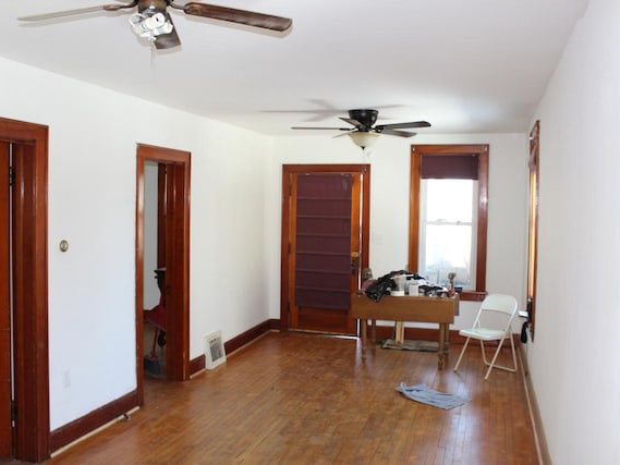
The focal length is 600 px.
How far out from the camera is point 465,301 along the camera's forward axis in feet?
23.0

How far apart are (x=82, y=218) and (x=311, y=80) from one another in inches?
74.1

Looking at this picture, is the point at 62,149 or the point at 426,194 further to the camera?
the point at 426,194

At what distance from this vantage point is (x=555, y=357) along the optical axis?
3303 millimetres

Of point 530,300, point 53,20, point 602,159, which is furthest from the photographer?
point 530,300

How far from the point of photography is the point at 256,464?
12.6 ft

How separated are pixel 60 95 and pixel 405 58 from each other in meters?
2.31

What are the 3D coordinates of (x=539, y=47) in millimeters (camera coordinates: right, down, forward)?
(1236, -996, 3185)

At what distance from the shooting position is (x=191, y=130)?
566 cm

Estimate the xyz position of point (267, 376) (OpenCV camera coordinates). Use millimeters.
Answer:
(-409, 1388, 5777)

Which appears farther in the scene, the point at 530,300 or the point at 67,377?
the point at 530,300

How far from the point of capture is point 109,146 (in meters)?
4.54

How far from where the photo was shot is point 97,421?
4416mm

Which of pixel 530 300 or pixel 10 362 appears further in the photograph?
pixel 530 300

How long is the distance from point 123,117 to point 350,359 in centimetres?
339

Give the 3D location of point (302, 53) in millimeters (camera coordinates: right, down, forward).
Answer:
(-42, -1011, 3385)

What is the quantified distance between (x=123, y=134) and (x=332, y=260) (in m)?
3.42

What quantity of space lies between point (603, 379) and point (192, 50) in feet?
8.71

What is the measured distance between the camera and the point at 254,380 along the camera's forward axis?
5.64m

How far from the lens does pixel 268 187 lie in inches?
301

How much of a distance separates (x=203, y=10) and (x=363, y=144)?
11.3ft

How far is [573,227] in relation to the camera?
270 centimetres

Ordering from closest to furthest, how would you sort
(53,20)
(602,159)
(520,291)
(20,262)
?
1. (602,159)
2. (53,20)
3. (20,262)
4. (520,291)
